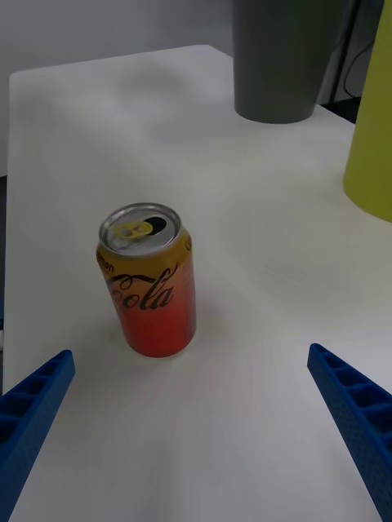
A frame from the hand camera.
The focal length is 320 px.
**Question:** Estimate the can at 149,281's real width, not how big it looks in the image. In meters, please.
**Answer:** Something like 0.060 m.

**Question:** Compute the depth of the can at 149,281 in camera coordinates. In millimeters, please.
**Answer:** 199 mm, roughly.

